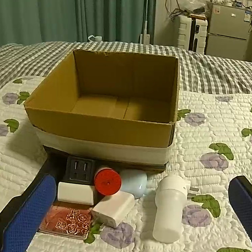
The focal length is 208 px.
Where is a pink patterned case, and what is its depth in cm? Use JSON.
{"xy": [66, 220], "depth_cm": 23.5}
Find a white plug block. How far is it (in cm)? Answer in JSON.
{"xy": [114, 207], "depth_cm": 25.5}
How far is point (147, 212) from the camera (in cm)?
26.7
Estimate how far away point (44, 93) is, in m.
0.31
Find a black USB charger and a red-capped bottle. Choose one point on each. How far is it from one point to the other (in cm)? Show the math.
Black USB charger: at (78, 168), depth ≈ 27.6 cm
Red-capped bottle: at (107, 182), depth ≈ 26.4 cm
Offset in the image plane ≈ 4.5 cm
Depth offset = 27.6 - 26.4 = 1.2 cm
Distance = √(offset in the image plane² + depth offset²) = √(4.5² + 1.2²) = 4.7 cm
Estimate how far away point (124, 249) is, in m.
0.21
